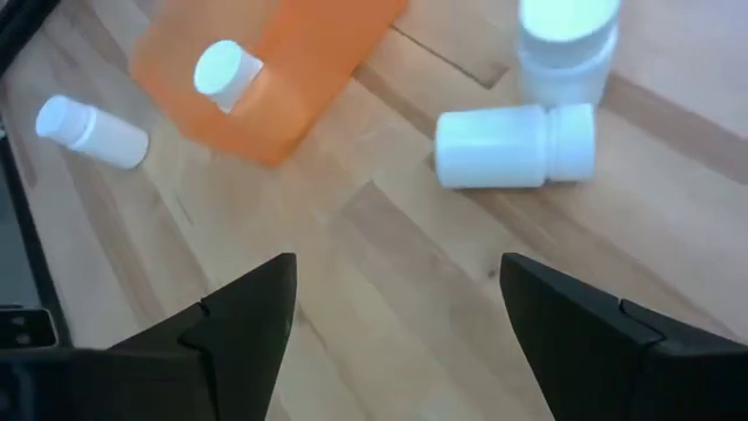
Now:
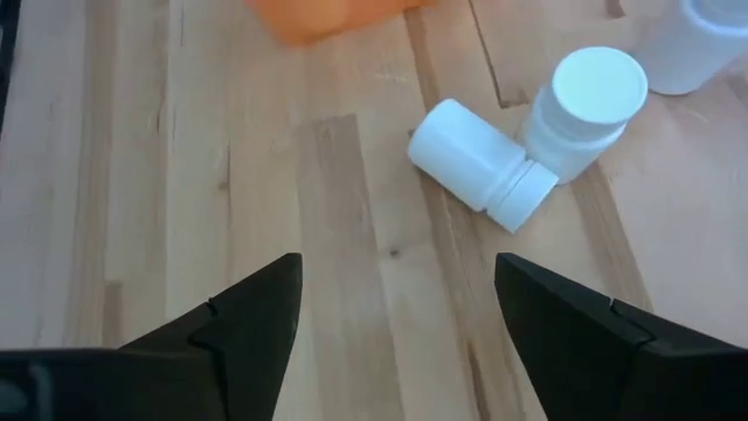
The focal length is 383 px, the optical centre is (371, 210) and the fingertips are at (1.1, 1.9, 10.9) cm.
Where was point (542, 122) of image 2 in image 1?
[540, 67]
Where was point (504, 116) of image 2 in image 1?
[497, 93]
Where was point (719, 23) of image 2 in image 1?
out of view
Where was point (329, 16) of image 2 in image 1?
[293, 119]
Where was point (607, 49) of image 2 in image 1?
out of view
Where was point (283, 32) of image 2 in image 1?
[265, 155]
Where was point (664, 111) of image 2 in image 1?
out of view
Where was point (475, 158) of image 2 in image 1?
[503, 143]
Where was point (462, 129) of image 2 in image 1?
[472, 128]
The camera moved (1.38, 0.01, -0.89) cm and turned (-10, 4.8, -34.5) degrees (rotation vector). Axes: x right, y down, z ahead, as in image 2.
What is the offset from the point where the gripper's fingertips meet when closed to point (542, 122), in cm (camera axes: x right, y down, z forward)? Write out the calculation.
Match in image 1: (540, 67)
Lens distortion: small
With the camera's turn undone = (540, 67) rotated by (10, -4.8, 34.5) degrees = (584, 115)
Shift in x = 584 - 542 = 42 px
Pixels from centre = 584 - 371 = 213 px
Depth = (focal length * move right - pixels from centre * move ahead) / shift = (383 * 1.38 - 213 * (-0.89)) / 42 = (528.54 - (-189.57)) / 42 = 718.11 / 42 = 17.1 cm
Right of the camera = (x - centre x) * depth / focal length = (542 - 371) * 17.1 / 383 = 7.6 cm
Down from the camera = (y - centre y) * depth / focal length = (122 - 210) * 17.1 / 383 = -3.9 cm
Offset = (right, down, depth) - fingertips = (7.6, -3.9, 17.1) - (1.1, 1.9, 10.9) = (6.5, -5.8, 6.2) cm
Between the fingers? no
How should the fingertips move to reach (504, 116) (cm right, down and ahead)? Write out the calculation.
Match in image 1: (497, 93)
Lens distortion: small
With the camera's turn undone = (497, 93) rotated by (10, -4.8, 34.5) degrees = (534, 112)
Shift in x = 534 - 504 = 30 px
Pixels from centre = 534 - 371 = 163 px
Depth = (focal length * move right - pixels from centre * move ahead) / shift = (383 * 1.38 - 163 * (-0.89)) / 30 = (528.54 - (-145.07)) / 30 = 673.61 / 30 = 22.5 cm
Right of the camera = (x - centre x) * depth / focal length = (504 - 371) * 22.5 / 383 = 7.8 cm
Down from the camera = (y - centre y) * depth / focal length = (116 - 210) * 22.5 / 383 = -5.5 cm
Offset = (right, down, depth) - fingertips = (7.8, -5.5, 22.5) - (1.1, 1.9, 10.9) = (6.7, -7.4, 11.6) cm
Between the fingers? no
